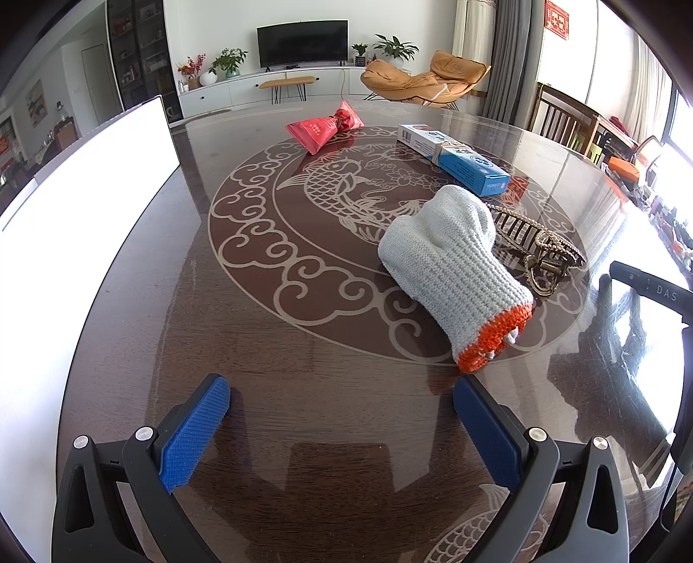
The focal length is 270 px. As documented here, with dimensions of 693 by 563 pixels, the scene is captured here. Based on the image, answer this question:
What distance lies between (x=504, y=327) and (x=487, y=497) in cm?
7.7

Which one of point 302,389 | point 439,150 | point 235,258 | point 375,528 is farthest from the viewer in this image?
point 439,150

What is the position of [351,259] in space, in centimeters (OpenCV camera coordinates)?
(0.7, -2.5, 15.8)

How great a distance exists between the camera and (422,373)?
11.7 centimetres

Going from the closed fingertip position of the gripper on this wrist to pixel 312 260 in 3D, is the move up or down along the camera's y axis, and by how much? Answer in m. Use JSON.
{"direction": "up", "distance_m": 0.059}

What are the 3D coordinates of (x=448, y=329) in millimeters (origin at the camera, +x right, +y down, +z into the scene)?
(49, 13, 112)

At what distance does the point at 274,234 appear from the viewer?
0.565ft

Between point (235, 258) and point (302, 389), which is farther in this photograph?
point (235, 258)

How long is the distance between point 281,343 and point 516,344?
4.99 inches

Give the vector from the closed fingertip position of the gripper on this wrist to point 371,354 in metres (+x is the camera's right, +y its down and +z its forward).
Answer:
(0.015, -0.009, -0.007)

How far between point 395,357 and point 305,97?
2.813m

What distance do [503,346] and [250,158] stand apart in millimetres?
287

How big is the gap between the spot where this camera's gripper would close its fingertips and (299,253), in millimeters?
75

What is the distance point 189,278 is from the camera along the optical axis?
15.2 centimetres

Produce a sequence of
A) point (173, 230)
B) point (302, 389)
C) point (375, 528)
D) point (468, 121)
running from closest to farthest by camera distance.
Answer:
point (375, 528) < point (302, 389) < point (173, 230) < point (468, 121)

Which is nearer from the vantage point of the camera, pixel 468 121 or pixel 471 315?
pixel 471 315

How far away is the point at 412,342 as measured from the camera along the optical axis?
126mm

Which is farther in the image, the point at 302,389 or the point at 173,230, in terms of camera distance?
the point at 173,230

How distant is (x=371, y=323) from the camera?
133 millimetres

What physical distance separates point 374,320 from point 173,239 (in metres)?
0.163

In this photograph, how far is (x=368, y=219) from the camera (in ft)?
0.594

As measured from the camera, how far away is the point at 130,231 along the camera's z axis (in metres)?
0.187

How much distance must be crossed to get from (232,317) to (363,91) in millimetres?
2789

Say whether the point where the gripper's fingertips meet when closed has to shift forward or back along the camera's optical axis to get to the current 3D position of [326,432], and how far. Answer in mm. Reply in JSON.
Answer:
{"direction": "back", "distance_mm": 28}

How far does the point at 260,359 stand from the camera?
0.121 meters

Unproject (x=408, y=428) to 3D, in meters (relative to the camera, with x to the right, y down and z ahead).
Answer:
(0.030, 0.055, 0.102)

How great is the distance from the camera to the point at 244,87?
1906 millimetres
